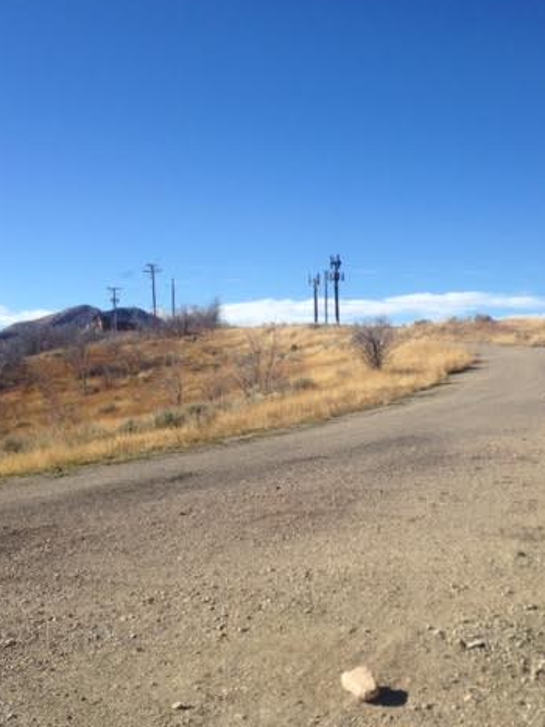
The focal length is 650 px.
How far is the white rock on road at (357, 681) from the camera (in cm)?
391.6
